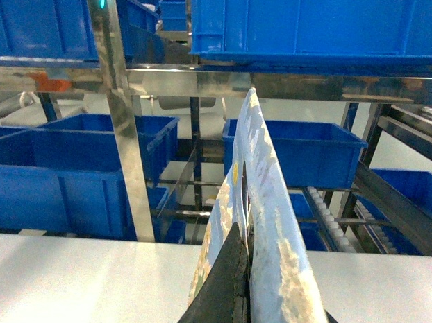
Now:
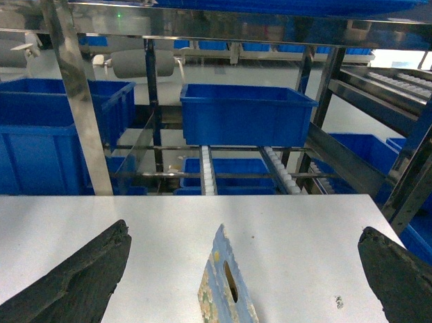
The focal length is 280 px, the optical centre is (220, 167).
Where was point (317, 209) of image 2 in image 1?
[371, 272]
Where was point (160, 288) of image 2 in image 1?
out of view
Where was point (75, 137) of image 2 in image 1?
[122, 182]
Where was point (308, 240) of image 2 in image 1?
[361, 312]
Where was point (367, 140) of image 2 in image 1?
[422, 178]
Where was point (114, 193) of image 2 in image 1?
[155, 240]
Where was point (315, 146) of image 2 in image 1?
[363, 186]
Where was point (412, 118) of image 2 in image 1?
out of view
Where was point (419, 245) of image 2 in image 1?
out of view
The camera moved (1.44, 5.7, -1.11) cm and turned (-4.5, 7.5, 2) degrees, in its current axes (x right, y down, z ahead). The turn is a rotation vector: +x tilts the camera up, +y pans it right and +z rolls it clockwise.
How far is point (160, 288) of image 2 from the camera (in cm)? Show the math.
Same point in image 1: out of view, so can't triangulate
Estimated depth ≈ 41.2 cm
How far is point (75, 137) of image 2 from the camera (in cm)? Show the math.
Same point in image 1: (122, 182)
Lens distortion: small
Without the rotation = (122, 182) rotated by (4.5, -7.5, -2) degrees = (79, 164)
Disparity in y = 164 − 137 = 27 px
Pixels from centre = 164 − 167 = -3 px
Depth = (focal length × move down − pixels from centre × move ahead) / disparity = (280 × 5.7 − (-3) × (-1.11)) / 27 = (1596 − 3.33) / 27 = 1592.67 / 27 = 59.0 cm
